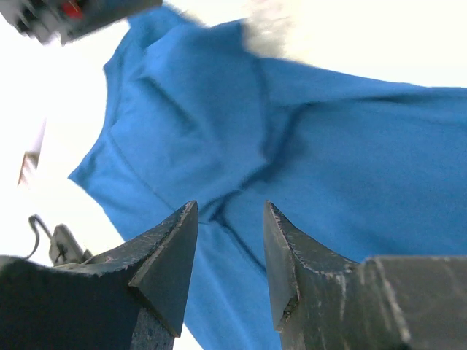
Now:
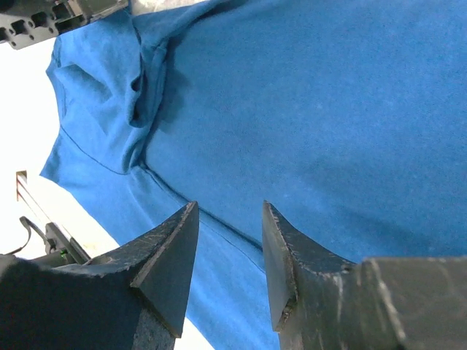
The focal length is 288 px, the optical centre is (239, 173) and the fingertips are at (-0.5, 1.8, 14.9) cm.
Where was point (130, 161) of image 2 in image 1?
[206, 213]
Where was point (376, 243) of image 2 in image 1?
out of view
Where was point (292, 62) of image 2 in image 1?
out of view
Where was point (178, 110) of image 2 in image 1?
[286, 176]
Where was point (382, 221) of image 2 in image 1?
out of view
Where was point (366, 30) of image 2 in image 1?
out of view
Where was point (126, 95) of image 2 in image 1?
[225, 143]
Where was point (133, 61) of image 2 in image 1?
[248, 110]
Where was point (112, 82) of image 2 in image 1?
[207, 120]
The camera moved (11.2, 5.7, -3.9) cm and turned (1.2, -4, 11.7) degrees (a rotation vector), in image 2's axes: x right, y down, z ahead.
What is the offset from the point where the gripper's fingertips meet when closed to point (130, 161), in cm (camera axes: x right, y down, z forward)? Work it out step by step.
Match in image 1: (206, 213)
Lens distortion: small
With the camera's turn undone = (206, 213) rotated by (-1.2, 4, -11.7) degrees = (235, 223)
Disparity in x = 235 − 130 = 105 px
Pixels from centre = 235 − 239 = -4 px
Depth = (focal length × move right − pixels from centre × move ahead) / disparity = (288 × 11.2 − (-4) × (-3.9)) / 105 = (3225.6 − 15.6) / 105 = 3210 / 105 = 30.6 cm
Right of the camera = (x − centre x) × depth / focal length = (130 − 239) × 30.6 / 288 = -11.6 cm
Down from the camera = (y − centre y) × depth / focal length = (161 − 173) × 30.6 / 288 = -1.3 cm
From the fingertips = (right, down, depth) − fingertips = (-11.6, -1.3, 30.6) − (-0.5, 1.8, 14.9) = (-11.1, -3.1, 15.7) cm
Between the fingers? no
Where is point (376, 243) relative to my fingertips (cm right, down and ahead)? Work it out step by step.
Match in image 1: out of view, so can't triangulate
Depth ≈ 16.5 cm
Right of the camera ≈ 8.0 cm
Down from the camera ≈ 4.1 cm
From the fingertips = (right, down, depth) − fingertips = (8.0, 4.1, 16.5) − (-0.5, 1.8, 14.9) = (8.5, 2.3, 1.6) cm
Between the fingers? no
